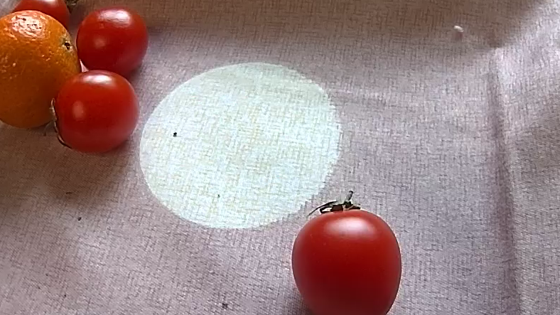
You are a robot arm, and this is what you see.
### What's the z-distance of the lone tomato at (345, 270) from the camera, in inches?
About 4 inches from the camera.

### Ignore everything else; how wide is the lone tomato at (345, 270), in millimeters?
Somewhere near 29 millimeters.

